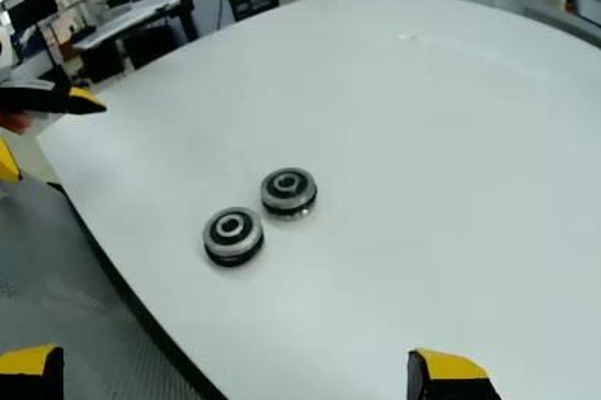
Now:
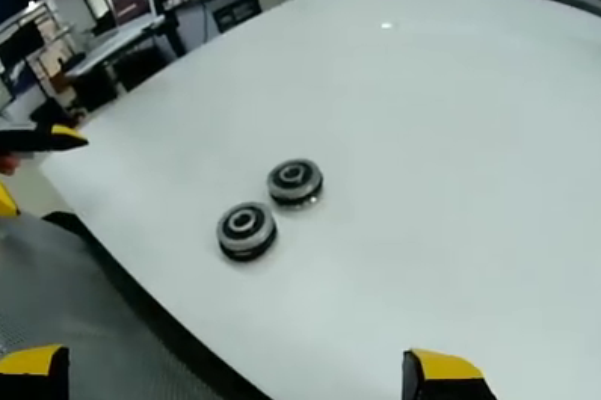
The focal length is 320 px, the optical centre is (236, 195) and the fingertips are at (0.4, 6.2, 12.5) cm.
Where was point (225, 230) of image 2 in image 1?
[212, 233]
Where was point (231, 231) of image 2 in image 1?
[218, 236]
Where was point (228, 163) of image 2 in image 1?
[224, 162]
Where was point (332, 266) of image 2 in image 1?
[319, 278]
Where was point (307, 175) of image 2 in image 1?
[301, 186]
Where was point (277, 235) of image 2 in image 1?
[264, 243]
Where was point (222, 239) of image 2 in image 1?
[208, 242]
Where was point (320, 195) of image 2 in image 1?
[313, 207]
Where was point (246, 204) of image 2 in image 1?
[236, 209]
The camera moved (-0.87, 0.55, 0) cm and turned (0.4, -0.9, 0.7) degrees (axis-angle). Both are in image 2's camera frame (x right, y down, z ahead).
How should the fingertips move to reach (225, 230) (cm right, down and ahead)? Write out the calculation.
Same point in image 1: (212, 233)
Lens distortion: small
Corrected for the turn = (212, 233) rotated by (-0.4, 0.9, -0.7) degrees = (218, 235)
Shift in x = 218 - 225 = -7 px, too small to triangulate
Depth ≈ 22.4 cm
Right of the camera = (x - centre x) · depth / focal length = (225 - 236) · 22.4 / 320 = -0.8 cm
Down from the camera = (y - centre y) · depth / focal length = (230 - 195) · 22.4 / 320 = 2.5 cm
Offset = (right, down, depth) - fingertips = (-0.8, 2.5, 22.4) - (0.4, 6.2, 12.5) = (-1.2, -3.7, 9.9) cm
Is that point where the fingertips would close? no
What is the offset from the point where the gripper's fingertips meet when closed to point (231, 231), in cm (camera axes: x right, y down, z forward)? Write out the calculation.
Same point in image 1: (218, 236)
Lens distortion: small
Corrected for the turn = (218, 236) rotated by (-0.4, 0.9, -0.7) degrees = (224, 238)
Shift in x = 224 - 231 = -7 px, too small to triangulate
Depth ≈ 22.0 cm
Right of the camera = (x - centre x) · depth / focal length = (231 - 236) · 22.0 / 320 = -0.3 cm
Down from the camera = (y - centre y) · depth / focal length = (231 - 195) · 22.0 / 320 = 2.5 cm
Offset = (right, down, depth) - fingertips = (-0.3, 2.5, 22.0) - (0.4, 6.2, 12.5) = (-0.7, -3.7, 9.5) cm
Is that point where the fingertips would close? no
